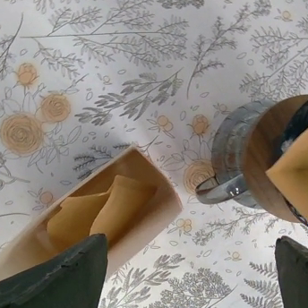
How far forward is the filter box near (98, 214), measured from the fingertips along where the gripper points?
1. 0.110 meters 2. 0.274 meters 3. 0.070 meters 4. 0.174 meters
3
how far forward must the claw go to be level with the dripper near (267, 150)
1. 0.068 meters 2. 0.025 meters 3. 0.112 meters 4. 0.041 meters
3
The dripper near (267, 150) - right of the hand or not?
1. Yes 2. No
1
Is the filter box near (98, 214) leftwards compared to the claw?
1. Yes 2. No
1
